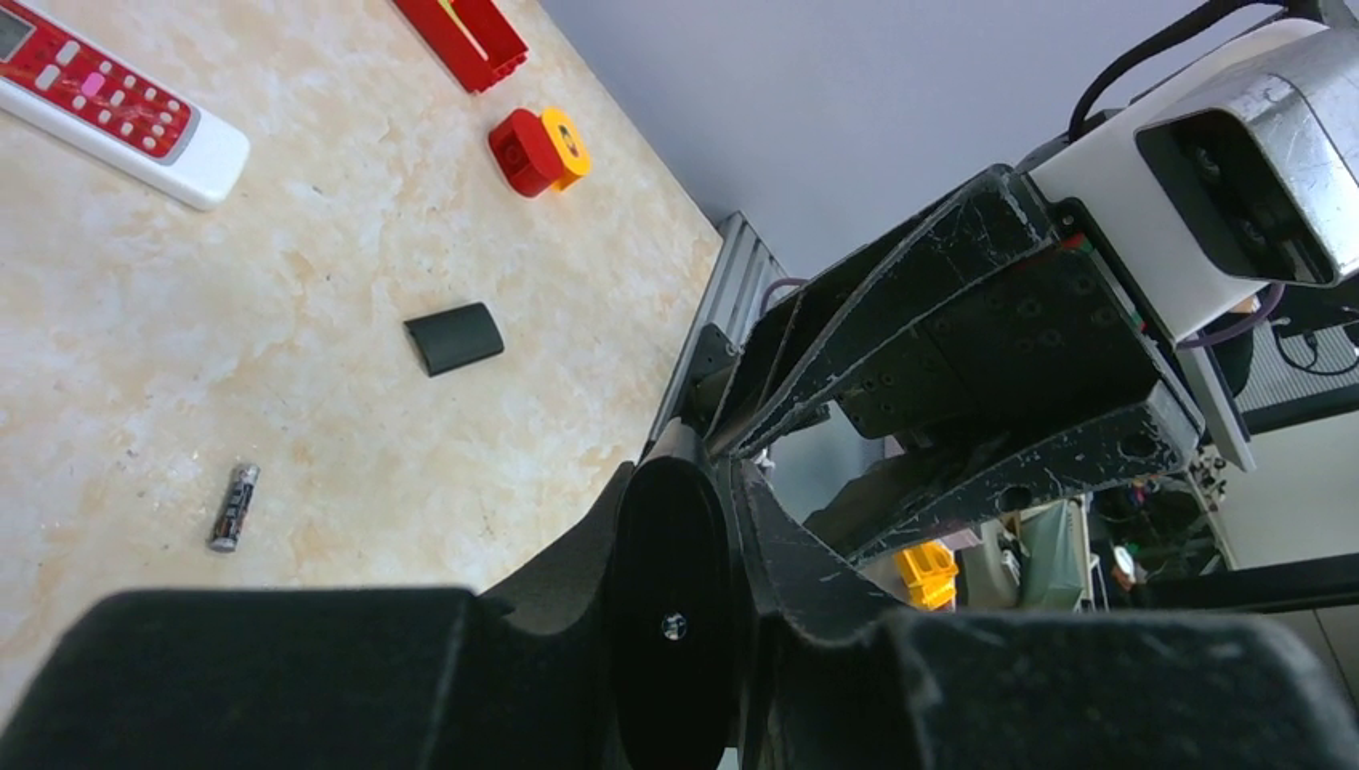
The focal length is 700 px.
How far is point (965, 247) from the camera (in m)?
0.172
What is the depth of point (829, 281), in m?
0.214
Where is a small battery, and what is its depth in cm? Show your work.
Pixel: (223, 538)
Endpoints: (219, 552), (247, 464)
Span in pixels = √((247 − 219)² + (552 − 464)²) = 92 px
Real span ≈ 4.4 cm
Depth = focal length × real span / span in pixels = 700 × 4.4 / 92 = 33.5 cm
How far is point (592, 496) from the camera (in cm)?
52.3
